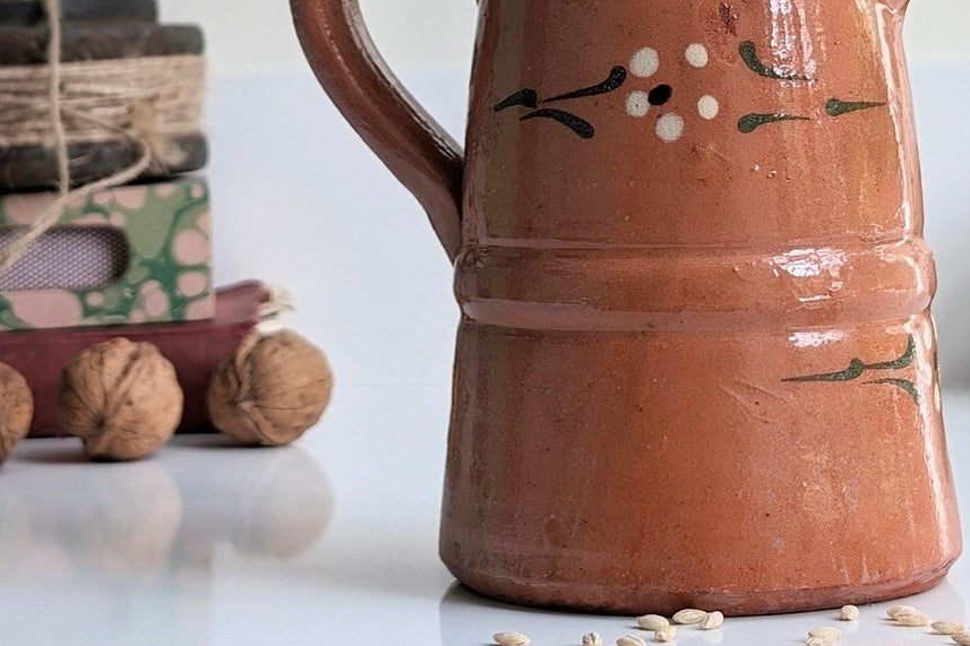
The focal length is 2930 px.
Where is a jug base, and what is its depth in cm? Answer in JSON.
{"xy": [687, 597], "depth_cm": 68.1}
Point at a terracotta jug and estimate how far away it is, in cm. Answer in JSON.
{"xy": [679, 182], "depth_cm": 68.7}
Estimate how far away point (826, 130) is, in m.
0.697
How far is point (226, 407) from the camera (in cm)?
93.8
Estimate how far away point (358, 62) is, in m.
0.739
